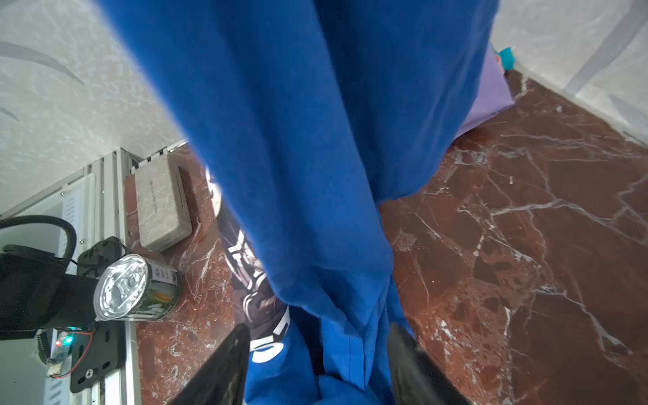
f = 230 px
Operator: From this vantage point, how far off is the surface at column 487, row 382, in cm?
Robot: 22.7 centimeters.
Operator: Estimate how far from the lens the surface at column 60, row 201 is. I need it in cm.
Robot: 47.5 centimeters.
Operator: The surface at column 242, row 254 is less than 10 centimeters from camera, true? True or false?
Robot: False.
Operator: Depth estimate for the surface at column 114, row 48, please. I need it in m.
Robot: 0.393 meters.
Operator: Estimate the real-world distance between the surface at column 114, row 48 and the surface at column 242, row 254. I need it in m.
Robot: 0.484 meters.
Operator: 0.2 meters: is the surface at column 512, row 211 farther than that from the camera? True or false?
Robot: True.
